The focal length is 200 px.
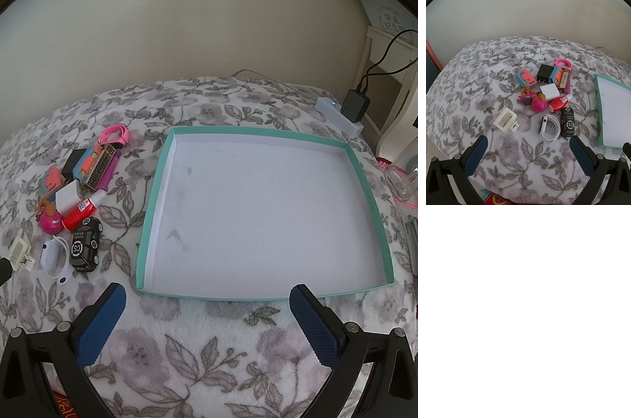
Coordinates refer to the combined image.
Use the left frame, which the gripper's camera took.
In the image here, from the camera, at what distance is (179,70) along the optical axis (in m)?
0.462

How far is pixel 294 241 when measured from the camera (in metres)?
0.212

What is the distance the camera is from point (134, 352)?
6.15 inches

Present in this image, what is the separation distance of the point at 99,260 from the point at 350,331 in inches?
9.94

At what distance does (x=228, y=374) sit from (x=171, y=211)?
19.6 cm

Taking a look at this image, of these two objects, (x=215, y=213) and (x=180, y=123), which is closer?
(x=215, y=213)

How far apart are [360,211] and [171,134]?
30.2 cm

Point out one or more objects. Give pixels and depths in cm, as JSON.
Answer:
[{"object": "teal tray", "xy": [267, 130], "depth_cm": 27.6}]

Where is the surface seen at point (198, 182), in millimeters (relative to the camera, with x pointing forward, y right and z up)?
(261, -15, 36)

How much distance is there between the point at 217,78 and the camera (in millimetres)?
450

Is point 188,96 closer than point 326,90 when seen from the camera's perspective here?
Yes

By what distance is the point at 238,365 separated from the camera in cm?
14.8

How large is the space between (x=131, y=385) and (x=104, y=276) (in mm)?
133

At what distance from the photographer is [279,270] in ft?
0.644

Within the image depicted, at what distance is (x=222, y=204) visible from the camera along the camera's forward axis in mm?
241

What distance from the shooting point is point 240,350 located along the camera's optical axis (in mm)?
157

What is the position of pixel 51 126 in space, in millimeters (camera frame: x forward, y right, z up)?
(428, -483, 269)

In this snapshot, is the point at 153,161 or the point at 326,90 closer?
the point at 153,161
